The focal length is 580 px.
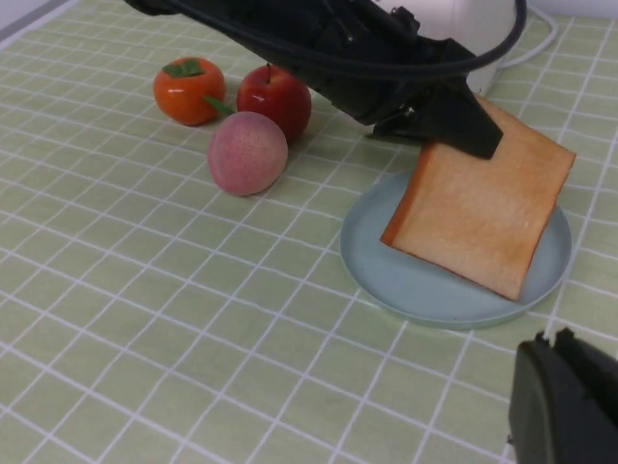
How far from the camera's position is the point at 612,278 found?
0.45 m

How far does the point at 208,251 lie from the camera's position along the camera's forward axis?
0.56 metres

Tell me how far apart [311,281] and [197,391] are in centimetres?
13.2

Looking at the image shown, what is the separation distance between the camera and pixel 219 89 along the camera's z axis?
707 millimetres

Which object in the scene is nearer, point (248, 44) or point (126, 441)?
point (248, 44)

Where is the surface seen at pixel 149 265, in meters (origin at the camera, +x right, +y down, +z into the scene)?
(-0.151, 0.032, 0.555)

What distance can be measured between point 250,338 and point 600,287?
0.28 m

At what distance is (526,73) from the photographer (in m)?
0.69

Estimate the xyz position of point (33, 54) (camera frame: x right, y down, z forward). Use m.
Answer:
(-0.457, -0.294, 0.991)

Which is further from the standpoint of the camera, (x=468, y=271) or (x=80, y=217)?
(x=80, y=217)

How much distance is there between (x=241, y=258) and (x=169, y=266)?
69 millimetres

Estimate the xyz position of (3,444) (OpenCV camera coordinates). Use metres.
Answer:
(-0.222, 0.155, 0.430)

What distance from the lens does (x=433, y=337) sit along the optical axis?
0.44 metres

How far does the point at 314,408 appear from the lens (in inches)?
16.20

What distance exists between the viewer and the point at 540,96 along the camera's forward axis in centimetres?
65.2

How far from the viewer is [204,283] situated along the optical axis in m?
0.53

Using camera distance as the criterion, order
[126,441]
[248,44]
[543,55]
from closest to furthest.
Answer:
[248,44] < [126,441] < [543,55]

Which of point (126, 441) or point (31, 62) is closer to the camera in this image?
point (126, 441)

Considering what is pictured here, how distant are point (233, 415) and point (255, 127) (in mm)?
278

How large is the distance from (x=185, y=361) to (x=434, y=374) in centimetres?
19.4

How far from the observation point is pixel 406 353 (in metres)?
0.43

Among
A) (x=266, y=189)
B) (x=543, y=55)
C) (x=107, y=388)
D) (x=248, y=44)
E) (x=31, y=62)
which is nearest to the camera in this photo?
(x=248, y=44)

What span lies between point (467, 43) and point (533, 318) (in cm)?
25.8
